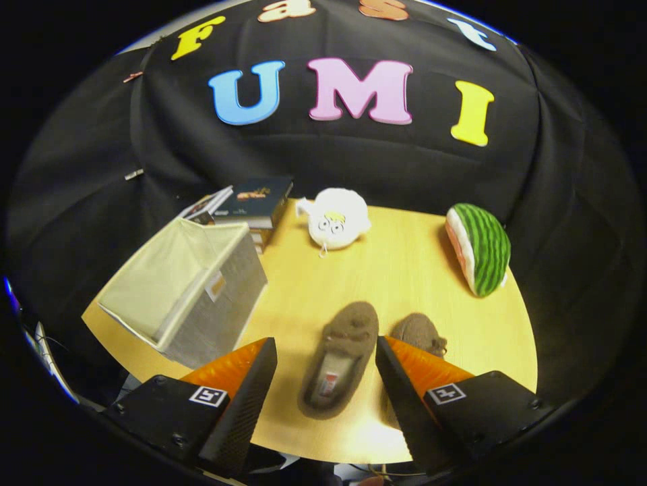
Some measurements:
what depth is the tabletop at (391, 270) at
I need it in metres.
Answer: Around 0.480 m
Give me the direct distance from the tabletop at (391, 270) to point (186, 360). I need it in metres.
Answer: Around 0.444 m
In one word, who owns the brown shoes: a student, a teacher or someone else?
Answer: Unknown
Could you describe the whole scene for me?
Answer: A light wooden table holds an open fabric bin, some books, a round white plush toy, a watermelon-slice plush and a pair of brown shoes. Behind it hangs a dark cloth with colourful letters on it, and two gripper fingers with orange parts reach in from the bottom.
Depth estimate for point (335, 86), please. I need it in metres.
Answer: Around 0.559 m
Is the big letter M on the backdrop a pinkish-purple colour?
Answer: Yes, it's pinkish-purple.
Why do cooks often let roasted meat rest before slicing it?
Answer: Resting helps the meat hold on to its juices, so less runs out when it's cut.
